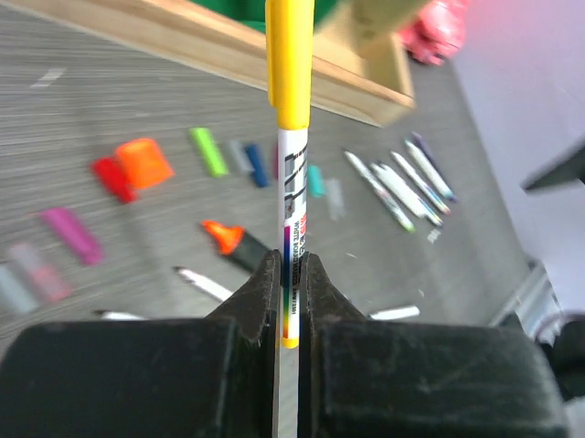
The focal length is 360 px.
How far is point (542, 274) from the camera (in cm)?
69.3
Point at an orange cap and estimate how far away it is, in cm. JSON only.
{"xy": [147, 168], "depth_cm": 25.2}
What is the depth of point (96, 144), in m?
0.246
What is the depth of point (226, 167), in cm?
30.6
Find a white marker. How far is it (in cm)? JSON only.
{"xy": [398, 159], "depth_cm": 46.7}
